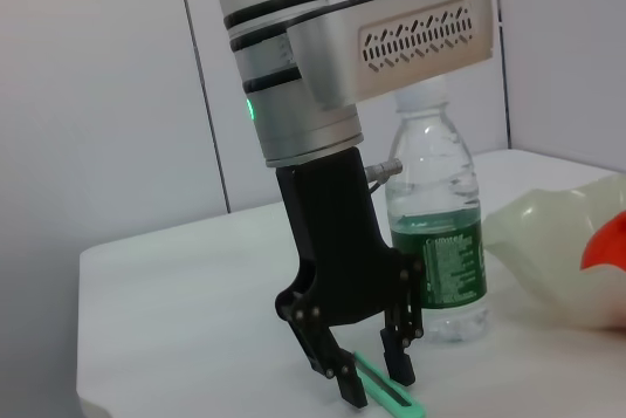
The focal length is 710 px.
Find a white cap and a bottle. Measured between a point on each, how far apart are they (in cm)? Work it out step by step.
White cap: at (430, 94), depth ≈ 43.9 cm
Bottle: at (432, 197), depth ≈ 45.0 cm
Gap in the image plane ≈ 6.3 cm
Depth gap = 45.0 - 43.9 = 1.1 cm
Distance = √(gap in the image plane² + depth gap²) = √(6.3² + 1.1²) = 6.4 cm
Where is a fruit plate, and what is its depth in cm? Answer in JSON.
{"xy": [541, 234], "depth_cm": 56.5}
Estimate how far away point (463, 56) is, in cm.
34.2
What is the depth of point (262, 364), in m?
0.502
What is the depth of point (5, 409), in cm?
93.5
